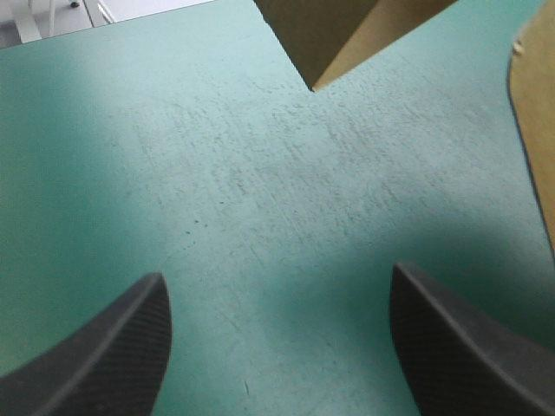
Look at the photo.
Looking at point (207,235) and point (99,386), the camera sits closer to point (99,386).
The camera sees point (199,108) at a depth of 509 mm.
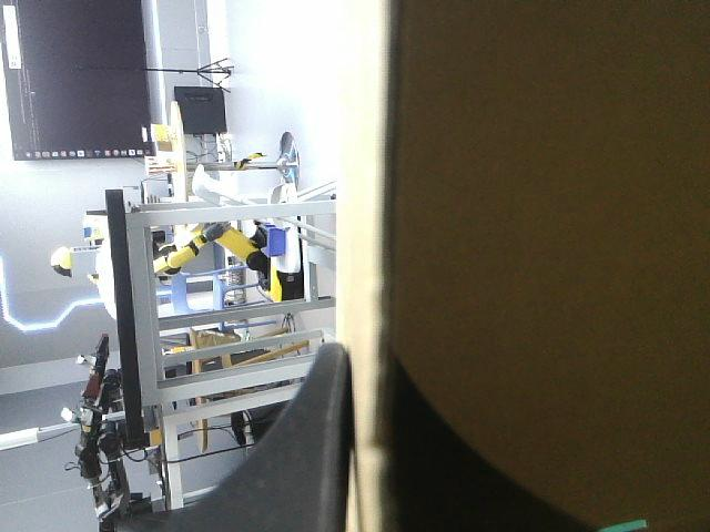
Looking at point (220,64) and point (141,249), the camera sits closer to point (141,249).
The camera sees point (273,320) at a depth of 3877 mm.
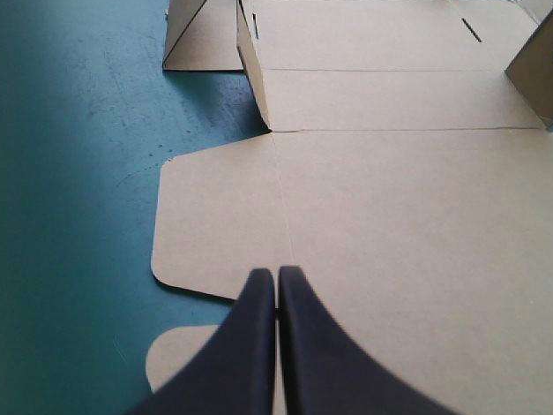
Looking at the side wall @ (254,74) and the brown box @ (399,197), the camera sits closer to the brown box.
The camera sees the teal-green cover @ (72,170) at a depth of 359 mm.
